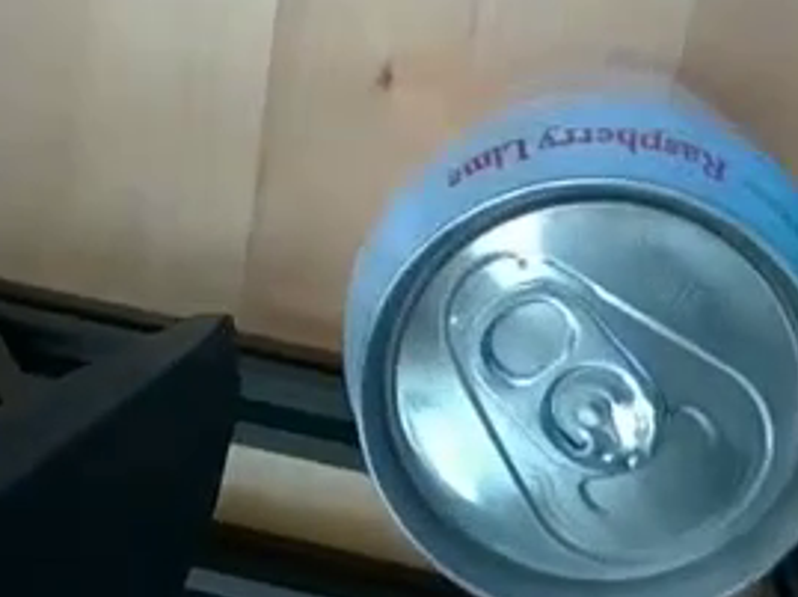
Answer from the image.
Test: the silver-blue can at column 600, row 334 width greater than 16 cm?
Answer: Nope.
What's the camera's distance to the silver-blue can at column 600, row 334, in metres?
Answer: Roughly 0.112 m.
